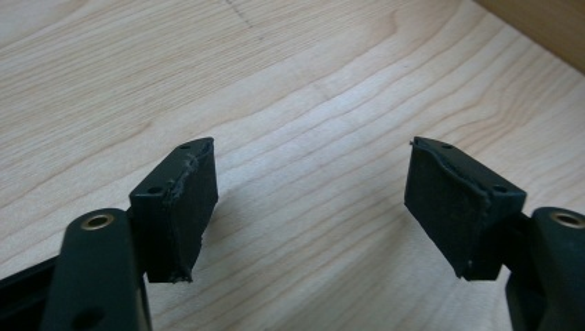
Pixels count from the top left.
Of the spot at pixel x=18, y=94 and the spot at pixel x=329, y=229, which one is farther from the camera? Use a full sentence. Given the spot at pixel x=329, y=229 and the spot at pixel x=18, y=94, the farther one from the lens is the spot at pixel x=18, y=94.
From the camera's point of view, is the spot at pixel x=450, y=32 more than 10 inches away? no
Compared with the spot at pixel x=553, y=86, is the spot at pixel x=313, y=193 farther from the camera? no
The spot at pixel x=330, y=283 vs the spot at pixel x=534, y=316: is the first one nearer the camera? no
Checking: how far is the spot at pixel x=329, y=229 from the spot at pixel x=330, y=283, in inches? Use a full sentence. A straight line from the spot at pixel x=329, y=229 to the spot at pixel x=330, y=283 would be 0.7 inches long.
